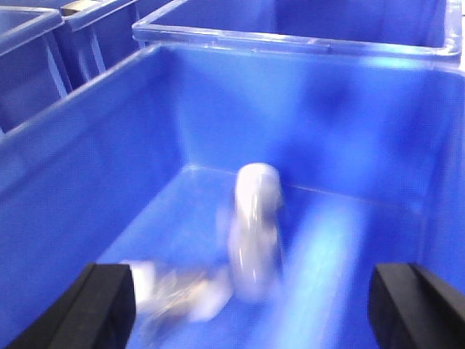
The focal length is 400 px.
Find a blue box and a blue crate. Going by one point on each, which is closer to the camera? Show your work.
Blue box: at (118, 174), depth ~ 38.8 cm
Blue crate: at (423, 28), depth ~ 72.5 cm
Comparison: 38.8 < 72.5
Closer: blue box
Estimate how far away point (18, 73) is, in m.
0.398
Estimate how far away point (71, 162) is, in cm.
32.5
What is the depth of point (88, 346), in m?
0.079
